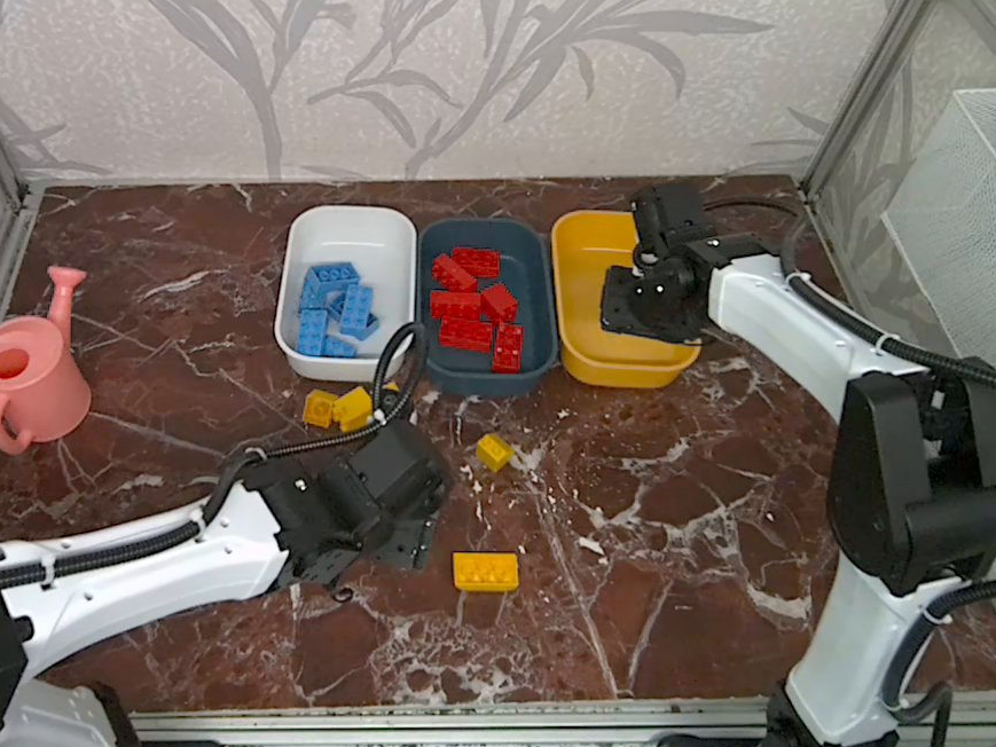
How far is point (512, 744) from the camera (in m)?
0.782
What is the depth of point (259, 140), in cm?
121.6
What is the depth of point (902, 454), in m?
0.504
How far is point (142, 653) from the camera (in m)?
0.829
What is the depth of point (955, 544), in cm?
51.0
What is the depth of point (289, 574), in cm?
57.6
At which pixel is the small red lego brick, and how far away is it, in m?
(499, 303), 1.061 m
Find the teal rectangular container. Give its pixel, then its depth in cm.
(526, 252), 109.1 cm
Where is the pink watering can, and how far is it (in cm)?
(41, 394), 89.1 cm
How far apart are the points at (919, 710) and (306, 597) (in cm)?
53.2
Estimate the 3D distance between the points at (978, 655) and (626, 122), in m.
0.732
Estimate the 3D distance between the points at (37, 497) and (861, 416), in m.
0.806
